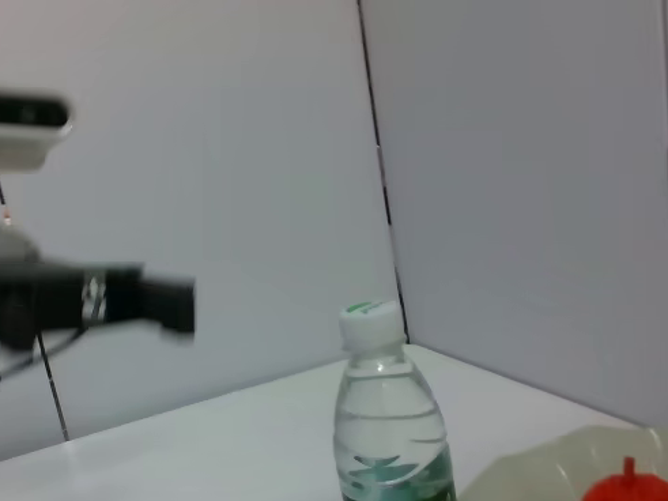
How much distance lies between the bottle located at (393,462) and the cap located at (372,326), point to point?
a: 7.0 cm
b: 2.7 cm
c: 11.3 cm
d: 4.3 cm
a
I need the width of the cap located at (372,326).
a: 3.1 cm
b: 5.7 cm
a
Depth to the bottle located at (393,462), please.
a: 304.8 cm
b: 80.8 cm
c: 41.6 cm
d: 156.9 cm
c
